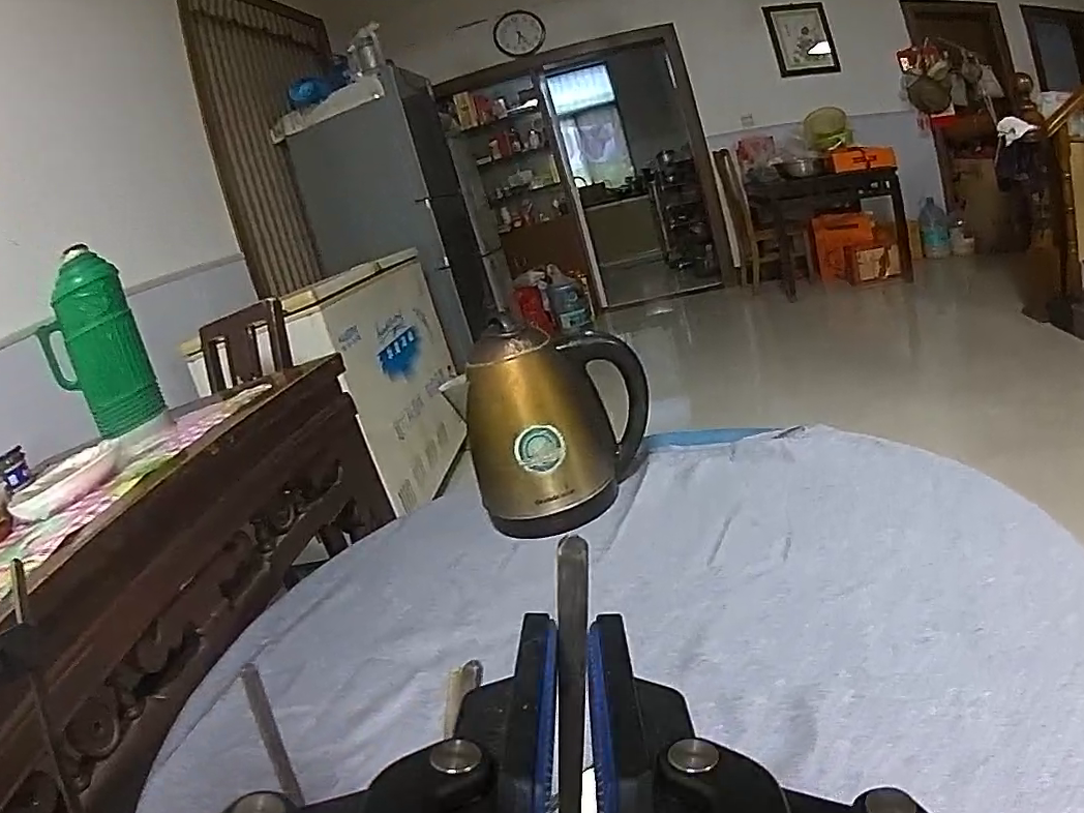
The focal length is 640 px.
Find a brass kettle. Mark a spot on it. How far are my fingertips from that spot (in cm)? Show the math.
Where the fingertips would meet: pixel (570, 641), depth ≈ 12.9 cm
Brass kettle: pixel (550, 461), depth ≈ 66.7 cm
Forward = object depth - fingertip depth = 66.7 - 12.9 = 53.8 cm
Right of the fingertips ≈ -1.6 cm
Down from the fingertips ≈ -4.2 cm
Distance = sqrt(forward^2 + right^2 + down^2) = sqrt(53.8^2 + (-1.6)^2 + (-4.2)^2) = 54.0 cm
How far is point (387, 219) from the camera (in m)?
2.762
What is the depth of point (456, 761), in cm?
7.8
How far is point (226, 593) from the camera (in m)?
0.680
